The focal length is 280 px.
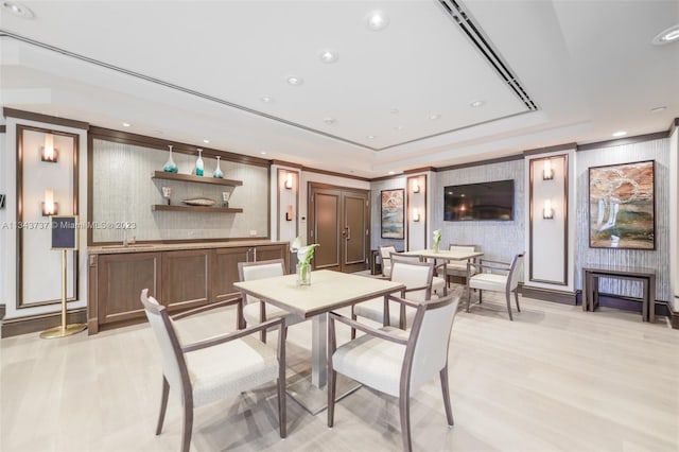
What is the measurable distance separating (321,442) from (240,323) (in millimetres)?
1292

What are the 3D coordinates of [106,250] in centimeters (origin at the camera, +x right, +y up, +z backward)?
(-279, -30, -341)

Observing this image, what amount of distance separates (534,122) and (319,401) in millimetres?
4473

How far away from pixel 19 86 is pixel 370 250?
6.97 meters

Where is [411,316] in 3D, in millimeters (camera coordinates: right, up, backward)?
(838, -1062, -3322)

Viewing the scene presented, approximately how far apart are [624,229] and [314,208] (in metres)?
5.58

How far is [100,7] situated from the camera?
2004 mm

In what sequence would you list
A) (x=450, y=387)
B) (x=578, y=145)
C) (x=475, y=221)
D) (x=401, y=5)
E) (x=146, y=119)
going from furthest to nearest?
1. (x=475, y=221)
2. (x=578, y=145)
3. (x=146, y=119)
4. (x=450, y=387)
5. (x=401, y=5)

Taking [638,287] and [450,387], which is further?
[638,287]

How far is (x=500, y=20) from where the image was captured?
81.4 inches

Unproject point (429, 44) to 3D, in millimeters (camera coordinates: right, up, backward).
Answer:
(751, 1525, -2379)

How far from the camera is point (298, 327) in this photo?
3645 mm

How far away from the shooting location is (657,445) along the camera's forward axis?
5.69 ft

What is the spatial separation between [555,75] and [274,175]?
456 cm

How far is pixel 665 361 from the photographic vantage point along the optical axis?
9.08ft

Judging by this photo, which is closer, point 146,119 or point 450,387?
point 450,387

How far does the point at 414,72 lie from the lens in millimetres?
2846

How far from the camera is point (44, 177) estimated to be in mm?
3441

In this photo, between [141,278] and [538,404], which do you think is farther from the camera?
[141,278]

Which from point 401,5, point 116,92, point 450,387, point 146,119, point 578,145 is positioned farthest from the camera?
point 578,145

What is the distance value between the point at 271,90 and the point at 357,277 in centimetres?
230

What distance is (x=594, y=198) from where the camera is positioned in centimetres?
464

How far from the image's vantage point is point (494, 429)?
186 cm
